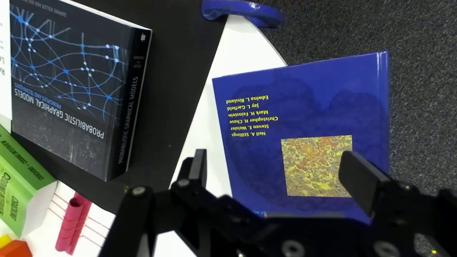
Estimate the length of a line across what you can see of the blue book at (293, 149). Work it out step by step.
Actual span ≈ 18.2 cm
Endpoints: (226, 160), (388, 134)
Span in pixels = √((388 - 226)² + (160 - 134)²) = 164 px
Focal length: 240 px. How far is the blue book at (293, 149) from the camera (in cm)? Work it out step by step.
Distance from the camera = focal length × actual span / span in pixels = 240 × 18.2 / 164 = 26.6 cm
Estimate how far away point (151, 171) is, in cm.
41.3
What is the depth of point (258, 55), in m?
0.306
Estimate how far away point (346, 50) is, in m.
0.930
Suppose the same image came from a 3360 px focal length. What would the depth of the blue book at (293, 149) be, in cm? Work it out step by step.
Distance from the camera = focal length × actual span / span in pixels = 3360 × 18.2 / 164 = 372.9 cm
